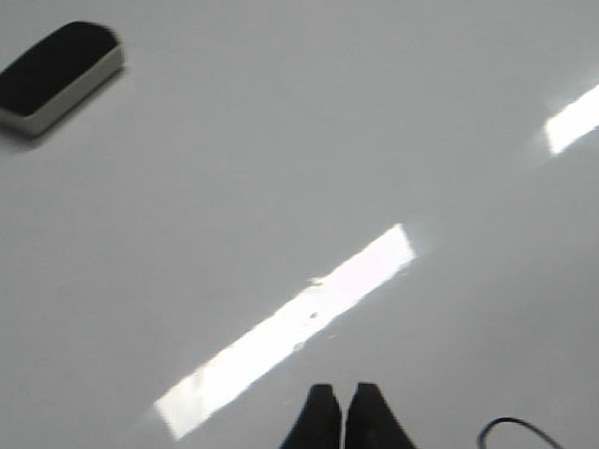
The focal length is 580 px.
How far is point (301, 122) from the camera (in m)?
0.462
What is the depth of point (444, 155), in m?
0.446
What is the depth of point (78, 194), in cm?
40.8
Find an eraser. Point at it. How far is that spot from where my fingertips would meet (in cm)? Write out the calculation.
Where the fingertips would meet: at (341, 425), depth ≈ 11.6 cm
Eraser: at (73, 59), depth ≈ 46.2 cm
Ahead = object depth - fingertip depth = 46.2 - 11.6 = 34.6 cm
Right of the fingertips ≈ -21.1 cm
Down from the fingertips ≈ -19.0 cm
Distance = sqrt(ahead^2 + right^2 + down^2) = sqrt(34.6^2 + (-21.1)^2 + (-19.0)^2) = 44.8 cm
